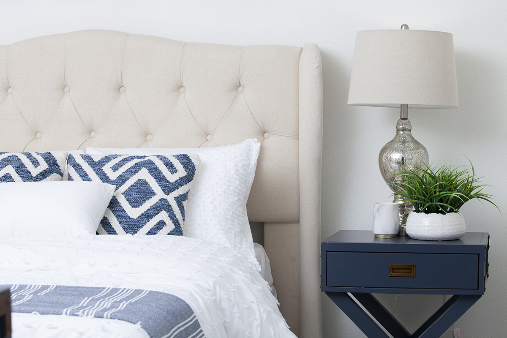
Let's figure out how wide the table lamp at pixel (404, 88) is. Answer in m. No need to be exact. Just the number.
0.4
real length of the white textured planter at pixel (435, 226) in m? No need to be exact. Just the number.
0.2
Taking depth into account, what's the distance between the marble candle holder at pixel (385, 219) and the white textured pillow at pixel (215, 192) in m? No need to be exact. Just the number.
0.6
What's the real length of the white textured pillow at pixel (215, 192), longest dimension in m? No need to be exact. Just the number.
0.7
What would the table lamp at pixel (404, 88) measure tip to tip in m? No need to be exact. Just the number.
0.7
